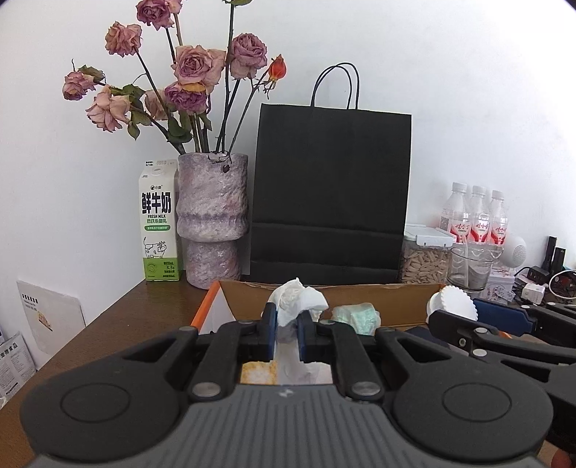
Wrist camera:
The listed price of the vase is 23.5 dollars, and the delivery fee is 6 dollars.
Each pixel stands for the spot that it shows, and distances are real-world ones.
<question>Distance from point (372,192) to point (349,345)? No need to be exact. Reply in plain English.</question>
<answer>My estimate is 37 centimetres.</answer>
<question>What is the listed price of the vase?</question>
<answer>23.5 dollars</answer>
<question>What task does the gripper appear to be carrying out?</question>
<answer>The gripper appears to be moving a crumpled white item into or out of an open box.</answer>
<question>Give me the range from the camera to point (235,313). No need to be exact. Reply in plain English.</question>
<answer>Point (235,313) sits about 36 centimetres away.</answer>
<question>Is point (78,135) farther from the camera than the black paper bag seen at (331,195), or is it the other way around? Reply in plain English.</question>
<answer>Farther: point (78,135)</answer>
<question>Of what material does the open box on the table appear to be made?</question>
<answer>Brown cardboard</answer>
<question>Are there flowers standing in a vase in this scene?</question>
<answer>Yes, there are flowers standing in a vase.</answer>
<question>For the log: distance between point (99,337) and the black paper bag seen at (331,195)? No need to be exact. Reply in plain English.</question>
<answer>Roughly 41 centimetres in a straight line.</answer>
